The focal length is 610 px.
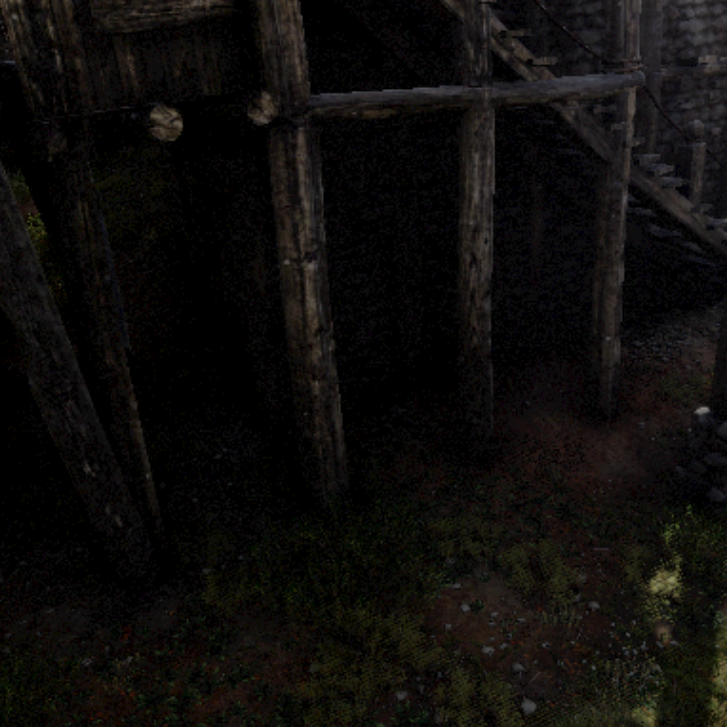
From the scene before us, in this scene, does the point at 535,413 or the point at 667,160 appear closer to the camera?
the point at 535,413

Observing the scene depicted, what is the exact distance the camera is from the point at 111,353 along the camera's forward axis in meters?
6.49

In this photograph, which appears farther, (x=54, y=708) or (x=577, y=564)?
(x=577, y=564)

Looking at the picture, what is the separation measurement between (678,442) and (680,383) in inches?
75.5

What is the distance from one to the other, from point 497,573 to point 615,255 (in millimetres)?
4842

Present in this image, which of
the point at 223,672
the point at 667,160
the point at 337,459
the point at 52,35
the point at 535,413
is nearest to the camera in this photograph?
the point at 52,35

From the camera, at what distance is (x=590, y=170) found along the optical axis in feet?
34.3

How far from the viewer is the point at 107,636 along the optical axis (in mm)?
6386

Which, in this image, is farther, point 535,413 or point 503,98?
point 535,413

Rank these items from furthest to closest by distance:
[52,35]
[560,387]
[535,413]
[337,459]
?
[560,387]
[535,413]
[337,459]
[52,35]

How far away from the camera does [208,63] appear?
608cm

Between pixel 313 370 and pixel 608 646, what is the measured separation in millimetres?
4262

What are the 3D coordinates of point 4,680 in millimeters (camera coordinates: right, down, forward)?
(-3402, 3010, 5928)

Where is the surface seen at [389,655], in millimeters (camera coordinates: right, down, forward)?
(262, 2891, 6073)

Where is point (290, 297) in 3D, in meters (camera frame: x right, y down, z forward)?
(-0.83, -0.76, 7.01)

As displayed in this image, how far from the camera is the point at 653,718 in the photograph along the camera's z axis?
5.25 meters

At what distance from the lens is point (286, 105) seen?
6.22 meters

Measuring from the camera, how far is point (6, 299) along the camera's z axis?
5530 millimetres

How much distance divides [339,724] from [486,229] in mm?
5654

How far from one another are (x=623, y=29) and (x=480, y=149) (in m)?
2.56

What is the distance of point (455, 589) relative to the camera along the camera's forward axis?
22.4 ft

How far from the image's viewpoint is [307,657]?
610cm

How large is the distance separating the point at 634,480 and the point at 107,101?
7901 millimetres
